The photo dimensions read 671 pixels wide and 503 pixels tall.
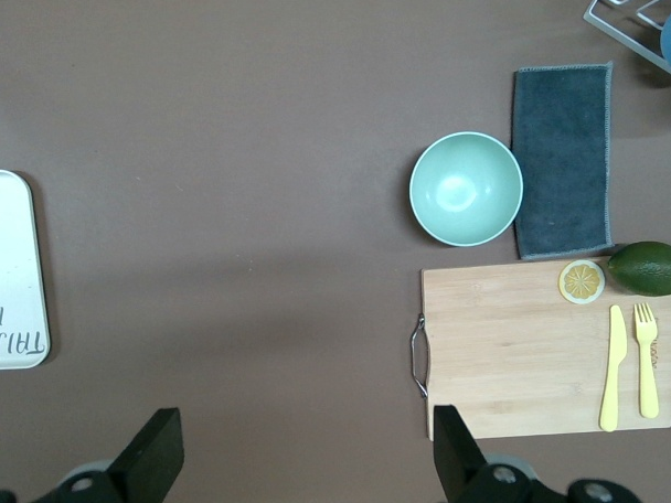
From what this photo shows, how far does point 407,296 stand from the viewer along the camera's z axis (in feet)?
1.86

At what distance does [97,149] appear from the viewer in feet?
1.81

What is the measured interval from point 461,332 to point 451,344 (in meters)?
0.02

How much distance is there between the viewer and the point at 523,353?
1.842ft

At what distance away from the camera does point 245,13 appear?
1.750 feet

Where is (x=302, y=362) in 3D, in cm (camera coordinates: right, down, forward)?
(-4.4, 15.0, 57.6)

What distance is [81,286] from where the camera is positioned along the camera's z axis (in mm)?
570

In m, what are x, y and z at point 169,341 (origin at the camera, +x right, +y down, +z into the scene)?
(-0.225, 0.122, 0.576)

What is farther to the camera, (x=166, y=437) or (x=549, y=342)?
(x=549, y=342)

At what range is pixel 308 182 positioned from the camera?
1.814 ft

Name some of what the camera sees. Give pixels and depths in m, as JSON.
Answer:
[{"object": "grey cloth", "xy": [562, 159], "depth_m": 0.543}, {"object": "mint bowl", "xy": [465, 188], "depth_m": 0.543}, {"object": "avocado", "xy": [648, 267], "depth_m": 0.491}, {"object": "yellow fork", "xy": [648, 359], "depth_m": 0.558}, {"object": "lemon slice", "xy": [582, 280], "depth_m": 0.548}, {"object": "yellow knife", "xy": [611, 366], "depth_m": 0.560}]

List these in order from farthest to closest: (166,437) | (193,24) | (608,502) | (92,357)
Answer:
(92,357) > (193,24) > (166,437) > (608,502)

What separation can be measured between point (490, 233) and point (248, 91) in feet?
1.14

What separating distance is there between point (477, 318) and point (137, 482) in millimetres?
504

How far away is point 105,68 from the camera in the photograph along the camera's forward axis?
1.779ft

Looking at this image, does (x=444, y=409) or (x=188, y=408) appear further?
(x=188, y=408)

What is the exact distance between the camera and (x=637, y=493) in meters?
0.58

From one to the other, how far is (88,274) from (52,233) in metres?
0.07
